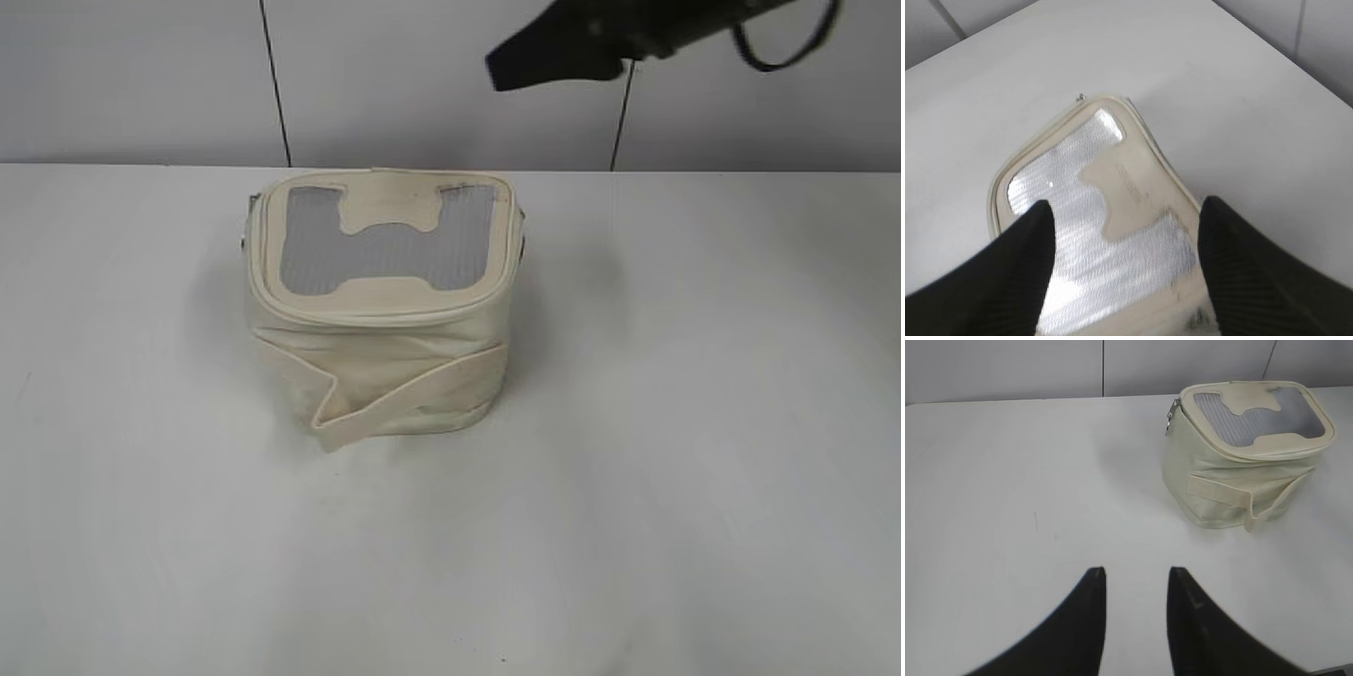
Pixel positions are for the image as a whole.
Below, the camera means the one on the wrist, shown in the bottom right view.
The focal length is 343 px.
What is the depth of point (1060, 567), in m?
0.412
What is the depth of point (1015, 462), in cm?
54.7
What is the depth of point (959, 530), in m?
0.445
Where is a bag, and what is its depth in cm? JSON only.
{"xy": [1242, 460], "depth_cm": 38.3}
